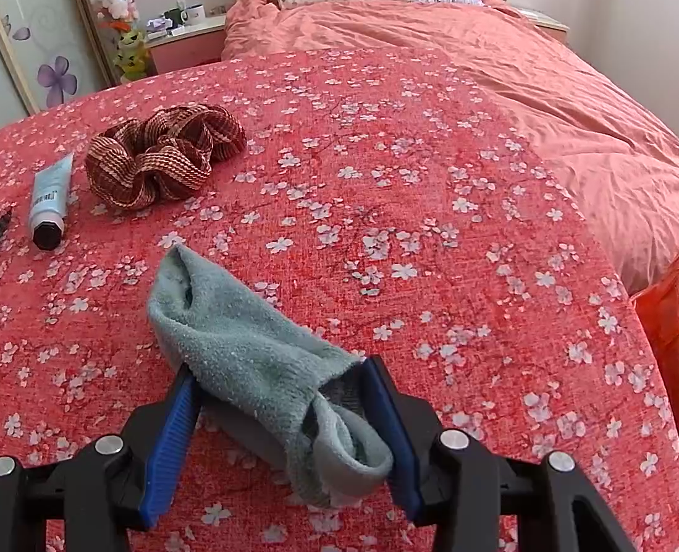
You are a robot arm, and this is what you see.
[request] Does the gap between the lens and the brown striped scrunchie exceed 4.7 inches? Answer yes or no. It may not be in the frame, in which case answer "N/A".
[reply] yes
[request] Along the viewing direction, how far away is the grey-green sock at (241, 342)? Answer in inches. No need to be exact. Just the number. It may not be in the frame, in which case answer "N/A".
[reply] 4
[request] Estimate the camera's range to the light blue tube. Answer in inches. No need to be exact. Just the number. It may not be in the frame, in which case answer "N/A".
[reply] 7
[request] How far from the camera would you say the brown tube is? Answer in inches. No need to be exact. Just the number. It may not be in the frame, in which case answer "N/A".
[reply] N/A
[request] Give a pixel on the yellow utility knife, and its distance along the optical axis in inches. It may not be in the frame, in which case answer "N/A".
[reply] N/A
